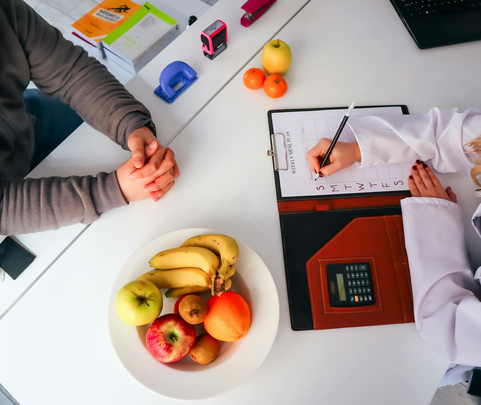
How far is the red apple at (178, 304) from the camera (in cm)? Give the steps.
Opposite edges: (184, 294), (176, 314)
True span ≈ 3.8 cm
Apparent span = √((184 − 176)² + (314 − 294)²) = 22 px
Focal length ≈ 300 px
Distance from the camera = focal length × true span / apparent span = 300 × 3.8 / 22 = 51.8 cm
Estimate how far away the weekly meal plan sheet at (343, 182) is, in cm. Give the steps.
Opposite edges: (277, 169), (411, 163)
True span ≈ 33.7 cm
Apparent span = √((411 − 277)² + (169 − 163)²) = 134 px
Distance from the camera = focal length × true span / apparent span = 300 × 33.7 / 134 = 75.4 cm
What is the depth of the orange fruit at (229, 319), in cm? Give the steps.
Opposite edges: (228, 290), (228, 341)
True span ≈ 8.7 cm
Apparent span = 341 − 290 = 51 px
Distance from the camera = focal length × true span / apparent span = 300 × 8.7 / 51 = 51.2 cm
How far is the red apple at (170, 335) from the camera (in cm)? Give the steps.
Opposite edges: (145, 338), (195, 338)
True span ≈ 8.4 cm
Apparent span = 195 − 145 = 50 px
Distance from the camera = focal length × true span / apparent span = 300 × 8.4 / 50 = 50.4 cm
